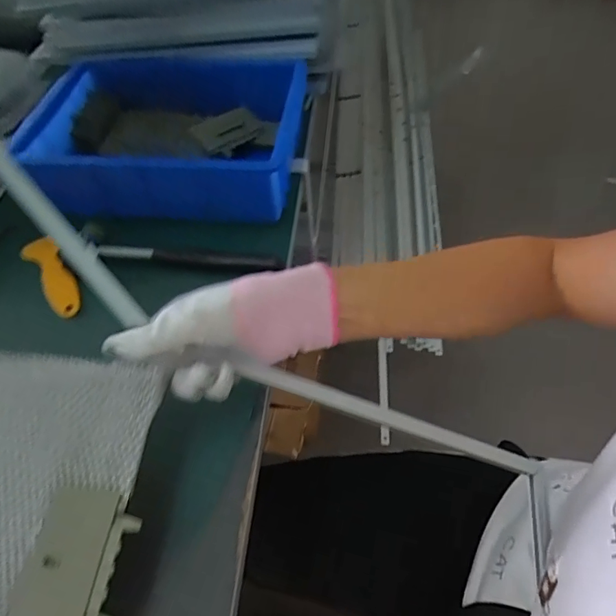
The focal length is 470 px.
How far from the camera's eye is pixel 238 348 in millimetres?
330

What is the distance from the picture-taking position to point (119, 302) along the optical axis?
0.33m

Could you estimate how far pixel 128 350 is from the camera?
0.30 m

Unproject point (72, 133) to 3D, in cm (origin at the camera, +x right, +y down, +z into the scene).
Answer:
(-28.6, -21.2, 57.1)

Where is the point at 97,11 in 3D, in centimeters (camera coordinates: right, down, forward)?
(-24.7, -34.9, 55.0)

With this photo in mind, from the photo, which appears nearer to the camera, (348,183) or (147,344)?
(147,344)

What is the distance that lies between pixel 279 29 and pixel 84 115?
263 millimetres

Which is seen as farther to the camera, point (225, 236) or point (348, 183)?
point (348, 183)

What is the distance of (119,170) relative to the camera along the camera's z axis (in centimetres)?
48.2

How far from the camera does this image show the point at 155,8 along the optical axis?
1.777 ft

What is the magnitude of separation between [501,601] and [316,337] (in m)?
0.26

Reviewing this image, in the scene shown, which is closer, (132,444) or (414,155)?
(132,444)

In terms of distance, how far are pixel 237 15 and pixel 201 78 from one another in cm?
9.9

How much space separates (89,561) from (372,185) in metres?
0.69

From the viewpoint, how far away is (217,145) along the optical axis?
21.99 inches

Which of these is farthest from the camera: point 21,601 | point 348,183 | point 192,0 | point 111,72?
point 348,183

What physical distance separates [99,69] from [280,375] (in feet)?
1.62

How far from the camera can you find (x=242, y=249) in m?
0.55

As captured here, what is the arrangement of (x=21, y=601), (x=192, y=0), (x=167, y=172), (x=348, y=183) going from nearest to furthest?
(x=21, y=601) < (x=167, y=172) < (x=192, y=0) < (x=348, y=183)

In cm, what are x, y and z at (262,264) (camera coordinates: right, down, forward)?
(-4.6, -4.4, 47.4)

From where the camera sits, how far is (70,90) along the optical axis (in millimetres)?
583

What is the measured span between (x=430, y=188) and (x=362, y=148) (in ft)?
0.53

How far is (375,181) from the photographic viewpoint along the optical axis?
0.83 m
